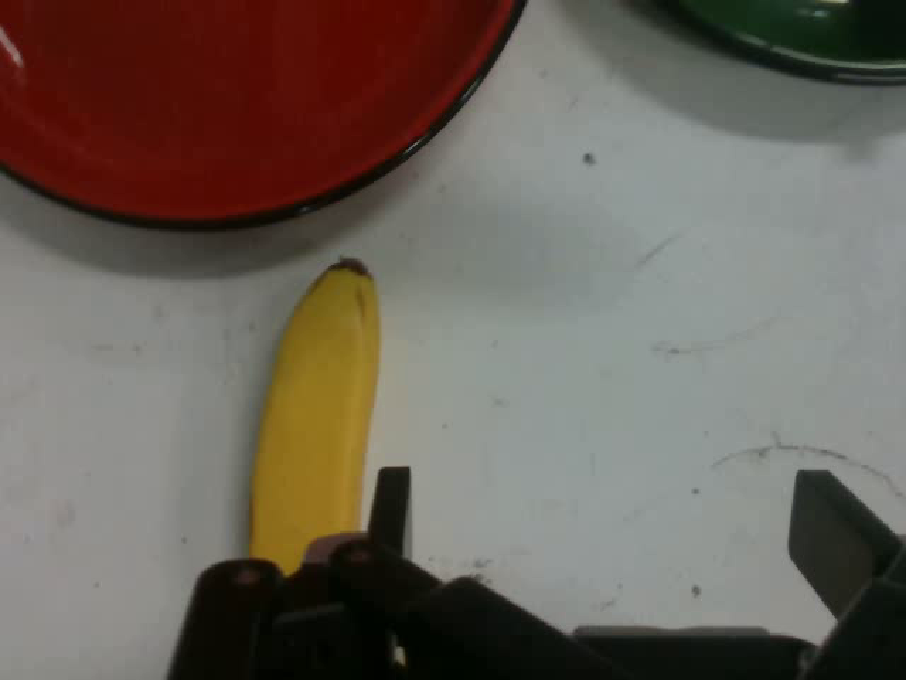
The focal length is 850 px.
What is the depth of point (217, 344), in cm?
32.3
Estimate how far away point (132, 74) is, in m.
0.320
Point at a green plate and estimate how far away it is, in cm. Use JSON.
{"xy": [851, 41], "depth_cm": 29.4}
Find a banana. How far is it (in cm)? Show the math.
Location: (313, 438)
Edge pixels: (265, 409), (368, 422)
Size in pixels = sqrt((368 - 265)^2 + (422 - 409)^2) = 104 px
Real size ≈ 3.5 cm
Depth = focal length * real size / size in pixels = 850 * 3.5 / 104 = 28.6 cm
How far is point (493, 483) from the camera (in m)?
0.316
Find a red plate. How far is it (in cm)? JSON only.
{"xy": [152, 112], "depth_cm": 31.9}
